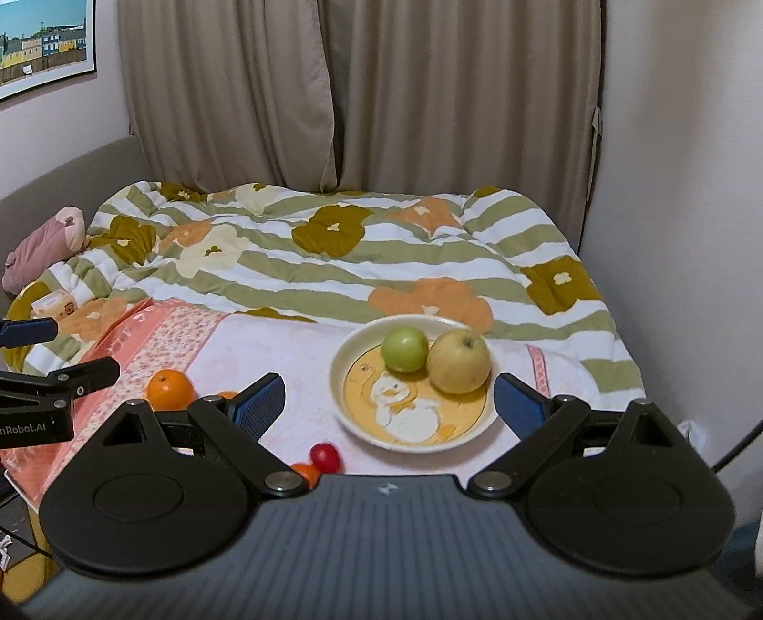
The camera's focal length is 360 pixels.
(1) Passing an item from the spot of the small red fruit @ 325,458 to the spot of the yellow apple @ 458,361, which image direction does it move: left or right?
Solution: right
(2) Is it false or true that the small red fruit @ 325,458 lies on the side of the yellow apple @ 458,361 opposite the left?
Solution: false
